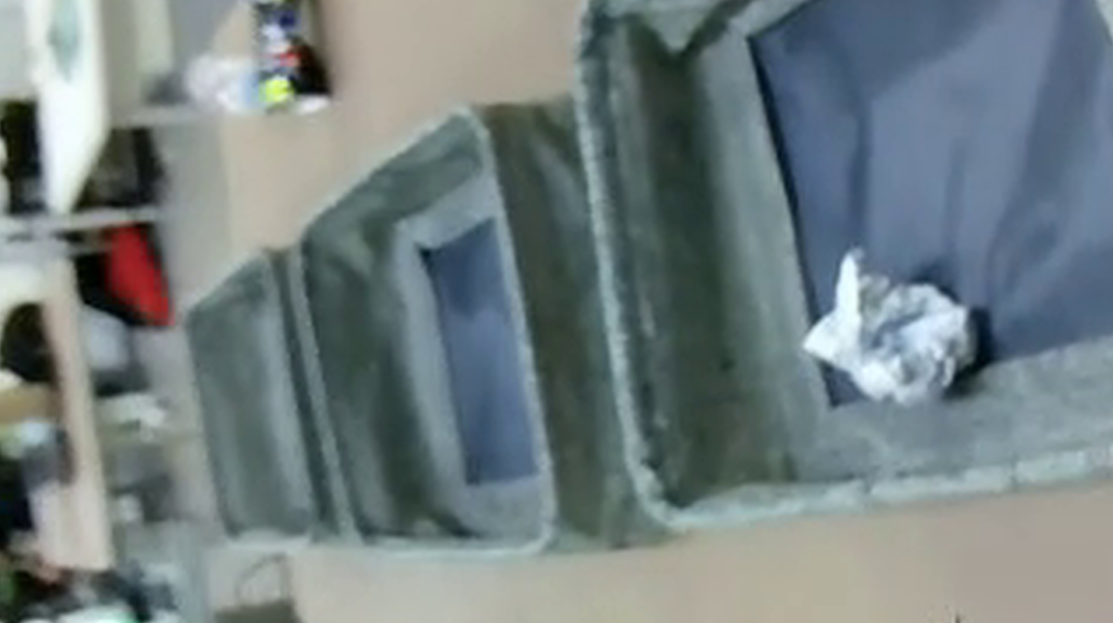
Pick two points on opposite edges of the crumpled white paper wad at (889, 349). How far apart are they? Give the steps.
Real size ~ 4.6 cm
Edges: (865, 398), (921, 285)
Size in pixels = sqrt((921 - 865)**2 + (398 - 285)**2) = 126 px
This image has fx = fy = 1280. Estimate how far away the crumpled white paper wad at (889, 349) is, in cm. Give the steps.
Distance from the camera = focal length * real size / size in pixels = 1280 * 4.6 / 126 = 46.7 cm
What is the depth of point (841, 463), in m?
0.490
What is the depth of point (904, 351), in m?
0.438
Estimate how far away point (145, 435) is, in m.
2.536
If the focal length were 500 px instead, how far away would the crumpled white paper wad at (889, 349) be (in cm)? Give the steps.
Distance from the camera = focal length * real size / size in pixels = 500 * 4.6 / 126 = 18.3 cm
